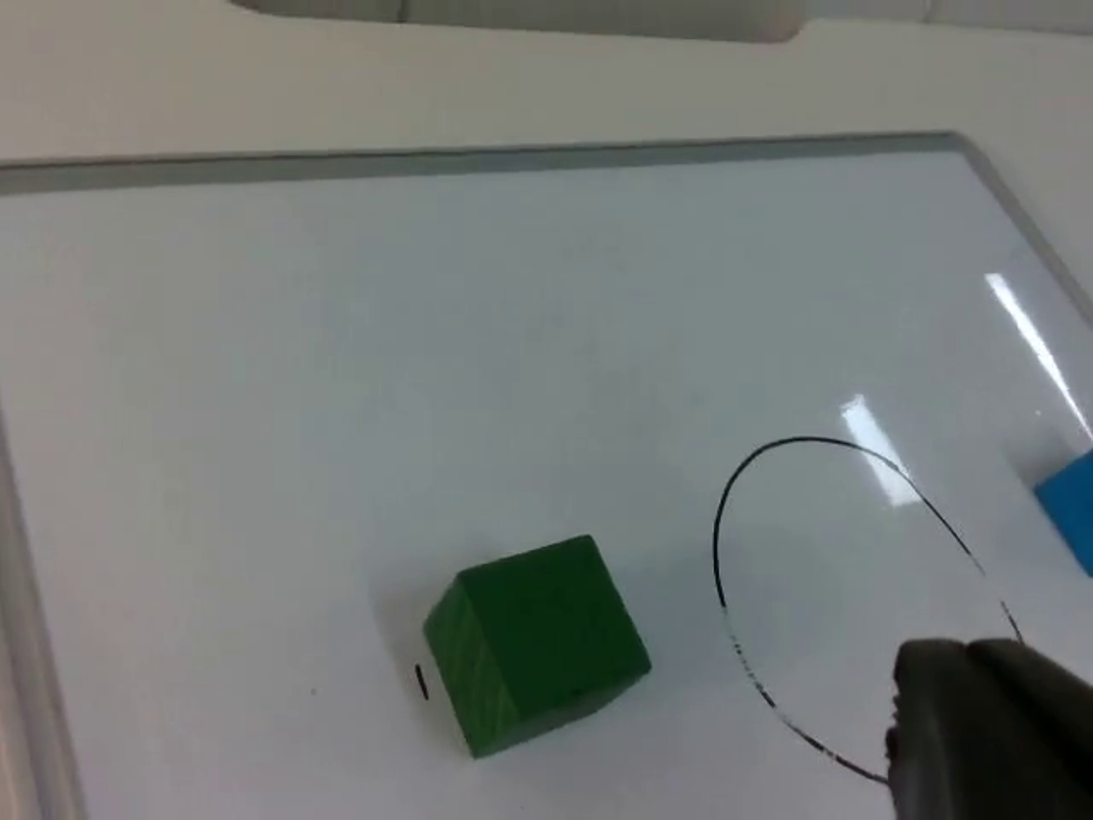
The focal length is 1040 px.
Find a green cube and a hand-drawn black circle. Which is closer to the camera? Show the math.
Green cube: at (533, 644), depth ~ 31.7 cm
Hand-drawn black circle: at (854, 598), depth ~ 43.7 cm
Depths: 31.7 < 43.7
Answer: green cube
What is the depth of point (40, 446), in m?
0.353
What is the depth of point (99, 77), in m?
0.455
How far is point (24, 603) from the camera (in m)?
0.325
